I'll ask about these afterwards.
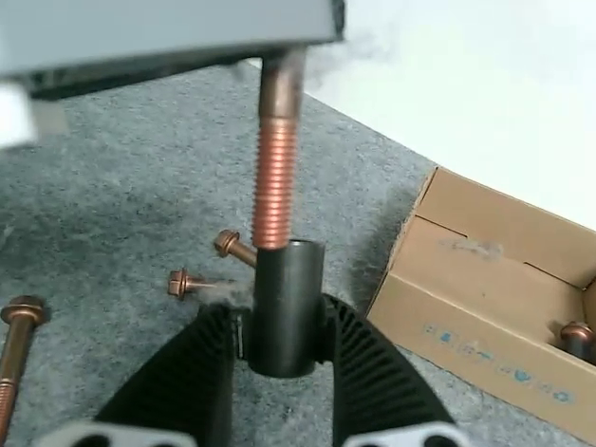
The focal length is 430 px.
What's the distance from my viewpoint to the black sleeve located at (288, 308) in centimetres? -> roughly 10.6 centimeters
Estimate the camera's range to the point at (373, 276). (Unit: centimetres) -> roughly 31.3 centimeters
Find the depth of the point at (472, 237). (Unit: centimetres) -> roughly 37.0 centimeters
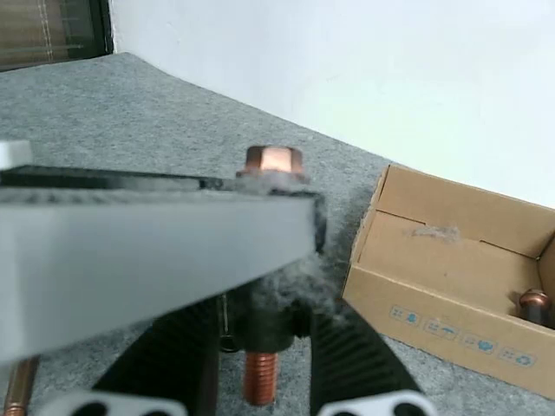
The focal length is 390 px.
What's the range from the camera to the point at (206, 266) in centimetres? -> roughly 7.7 centimeters
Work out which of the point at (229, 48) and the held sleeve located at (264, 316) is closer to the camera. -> the held sleeve located at (264, 316)
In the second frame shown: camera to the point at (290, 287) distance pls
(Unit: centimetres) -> roughly 10.7 centimeters
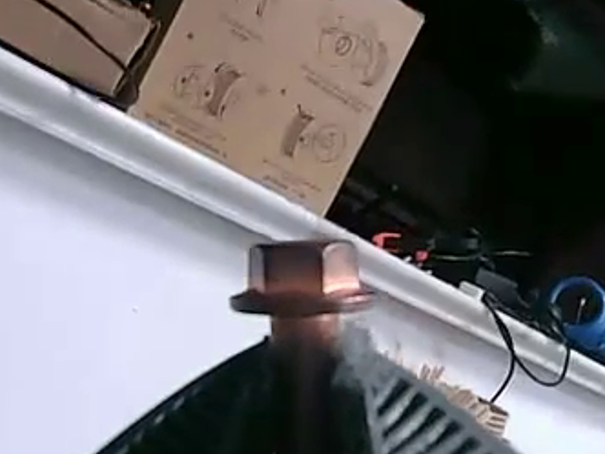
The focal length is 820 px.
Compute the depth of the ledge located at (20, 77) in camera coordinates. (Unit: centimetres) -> roughly 43.1 centimeters
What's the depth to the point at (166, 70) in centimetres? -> roughly 57.7 centimeters
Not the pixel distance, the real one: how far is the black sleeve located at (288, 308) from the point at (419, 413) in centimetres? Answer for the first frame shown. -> roughly 3.9 centimeters
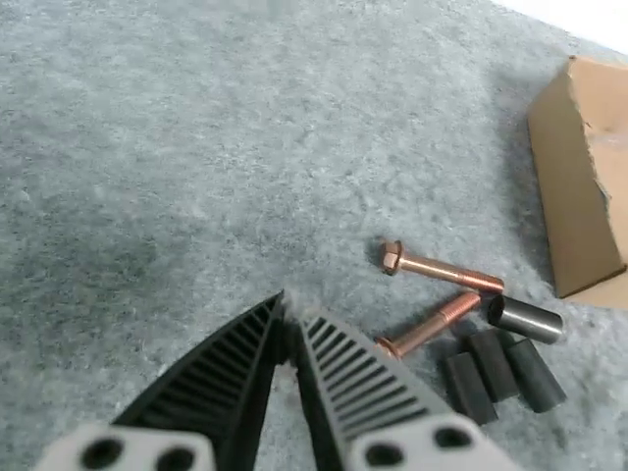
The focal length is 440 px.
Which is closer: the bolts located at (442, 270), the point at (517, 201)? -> the bolts located at (442, 270)
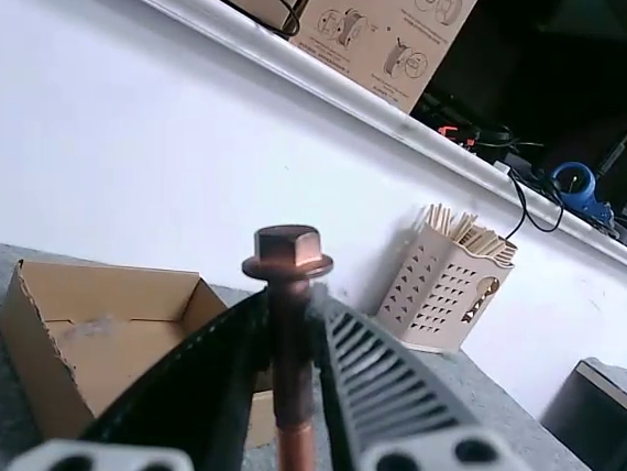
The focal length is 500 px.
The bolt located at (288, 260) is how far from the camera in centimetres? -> roughly 11.7 centimeters
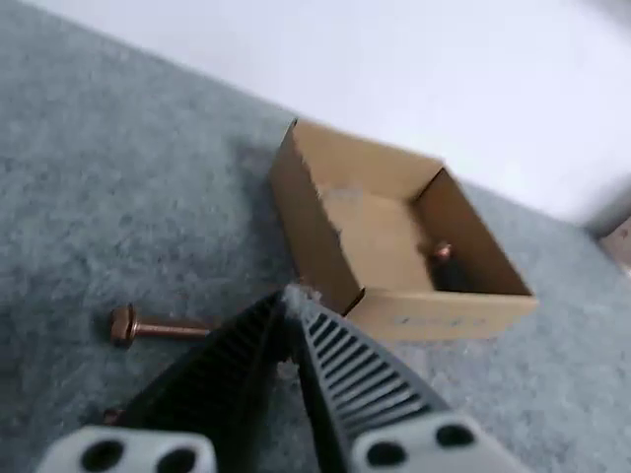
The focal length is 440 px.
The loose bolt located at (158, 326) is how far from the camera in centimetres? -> roughly 20.7 centimeters
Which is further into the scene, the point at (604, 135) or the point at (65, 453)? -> the point at (604, 135)
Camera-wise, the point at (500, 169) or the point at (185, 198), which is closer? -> the point at (185, 198)
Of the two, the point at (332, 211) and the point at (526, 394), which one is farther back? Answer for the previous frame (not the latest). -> the point at (526, 394)
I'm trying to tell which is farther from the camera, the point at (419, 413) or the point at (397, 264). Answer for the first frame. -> the point at (397, 264)
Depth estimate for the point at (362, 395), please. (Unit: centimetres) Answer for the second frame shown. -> roughly 7.8 centimeters
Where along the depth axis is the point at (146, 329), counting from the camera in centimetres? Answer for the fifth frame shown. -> roughly 41.9 centimeters
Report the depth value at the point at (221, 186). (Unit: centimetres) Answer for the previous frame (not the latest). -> roughly 51.6 centimeters
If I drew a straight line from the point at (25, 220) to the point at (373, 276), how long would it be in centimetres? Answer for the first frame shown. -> roughly 23.8 centimeters
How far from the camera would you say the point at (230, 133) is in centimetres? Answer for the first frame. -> roughly 43.2 centimeters
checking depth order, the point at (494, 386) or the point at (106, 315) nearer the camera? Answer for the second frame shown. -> the point at (106, 315)
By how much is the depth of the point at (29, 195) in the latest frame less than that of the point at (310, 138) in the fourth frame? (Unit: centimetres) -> 4.9 centimeters
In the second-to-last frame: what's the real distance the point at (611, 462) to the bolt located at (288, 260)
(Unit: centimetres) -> roughly 128.8 centimeters
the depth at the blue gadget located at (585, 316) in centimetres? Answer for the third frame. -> roughly 103.2 centimeters
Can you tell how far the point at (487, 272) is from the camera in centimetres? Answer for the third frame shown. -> roughly 83.8 centimeters
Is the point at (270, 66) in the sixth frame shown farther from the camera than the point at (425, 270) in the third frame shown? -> no
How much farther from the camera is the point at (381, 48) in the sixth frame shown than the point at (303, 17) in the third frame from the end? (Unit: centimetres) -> 7.6 centimeters
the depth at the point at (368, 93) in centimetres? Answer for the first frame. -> roughly 50.7 centimeters
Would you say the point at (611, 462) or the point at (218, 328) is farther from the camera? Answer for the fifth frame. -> the point at (611, 462)
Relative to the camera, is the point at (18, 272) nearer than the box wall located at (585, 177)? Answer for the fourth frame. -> yes
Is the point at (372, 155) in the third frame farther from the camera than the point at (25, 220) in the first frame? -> yes
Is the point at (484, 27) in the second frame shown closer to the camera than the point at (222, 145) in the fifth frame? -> yes
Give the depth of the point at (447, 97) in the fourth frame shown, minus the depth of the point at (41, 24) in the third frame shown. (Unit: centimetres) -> -11.3 centimeters
